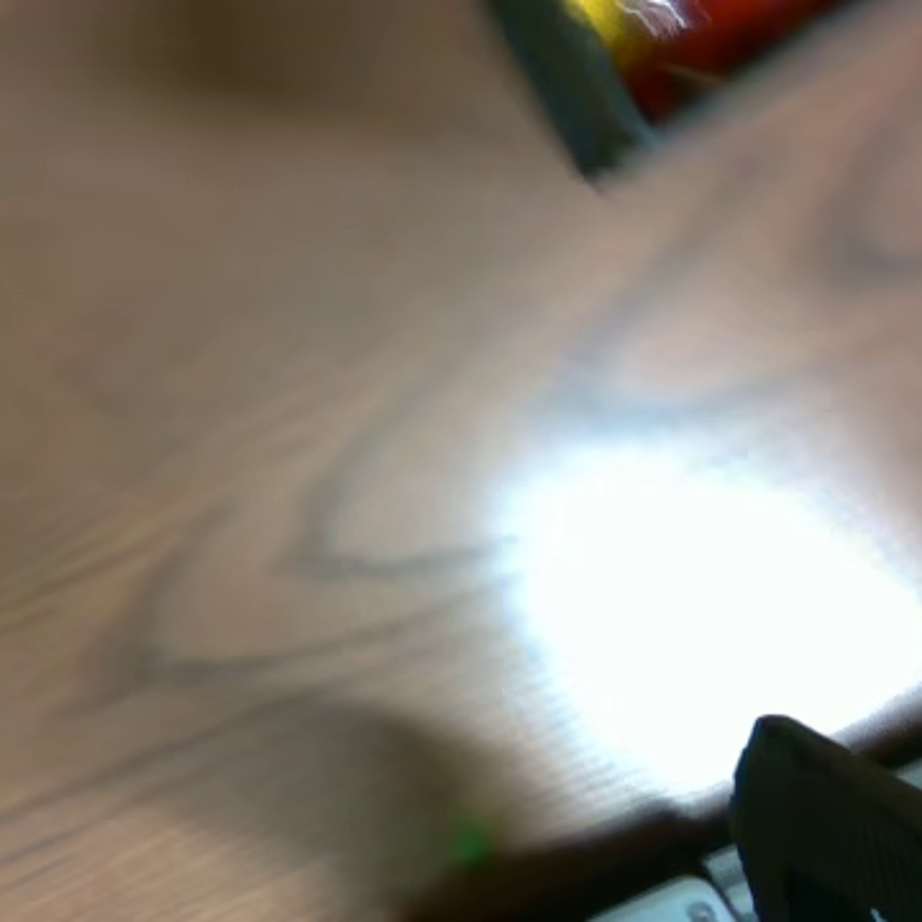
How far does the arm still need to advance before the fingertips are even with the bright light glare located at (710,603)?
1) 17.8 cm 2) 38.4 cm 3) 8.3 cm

1

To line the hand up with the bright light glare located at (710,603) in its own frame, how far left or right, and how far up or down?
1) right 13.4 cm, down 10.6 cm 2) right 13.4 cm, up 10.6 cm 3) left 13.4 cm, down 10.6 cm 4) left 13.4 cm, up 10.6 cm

1

